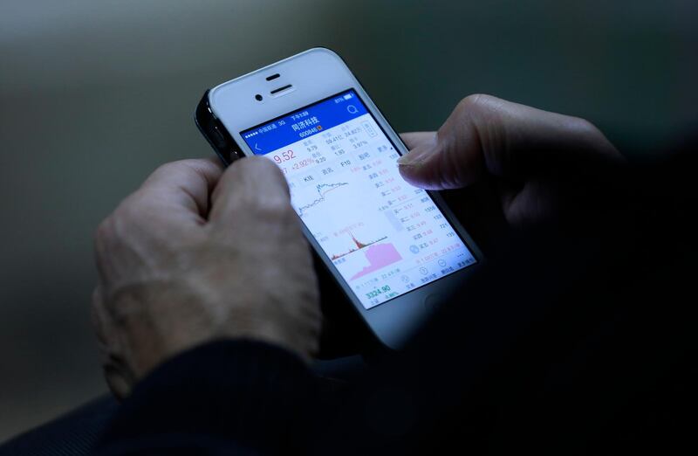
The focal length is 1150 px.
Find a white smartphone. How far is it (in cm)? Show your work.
Pixel: (346, 187)
Edges: (255, 72), (438, 302)
Size in the image = √((438 - 255)² + (302 - 72)²) = 294 px
Real size ≈ 10.3 cm
Depth = focal length · real size / size in the image = 1150 · 10.3 / 294 = 40.3 cm
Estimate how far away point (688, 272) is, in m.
0.245
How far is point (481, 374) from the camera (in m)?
0.250
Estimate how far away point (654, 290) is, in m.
0.247
